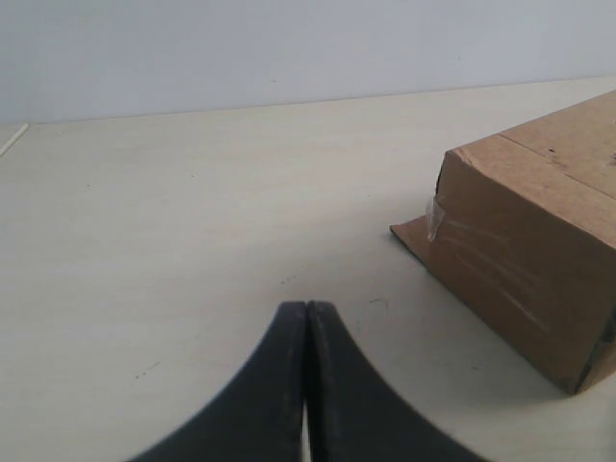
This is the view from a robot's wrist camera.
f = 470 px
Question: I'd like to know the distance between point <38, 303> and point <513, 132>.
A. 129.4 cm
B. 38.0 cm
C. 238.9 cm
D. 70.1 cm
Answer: B

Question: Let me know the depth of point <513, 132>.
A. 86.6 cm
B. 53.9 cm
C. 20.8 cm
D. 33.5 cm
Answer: D

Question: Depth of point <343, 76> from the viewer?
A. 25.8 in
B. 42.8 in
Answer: A

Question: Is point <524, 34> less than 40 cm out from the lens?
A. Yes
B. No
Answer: B

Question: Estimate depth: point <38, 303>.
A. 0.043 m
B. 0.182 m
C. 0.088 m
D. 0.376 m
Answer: D

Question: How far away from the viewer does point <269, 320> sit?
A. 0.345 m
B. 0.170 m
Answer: A

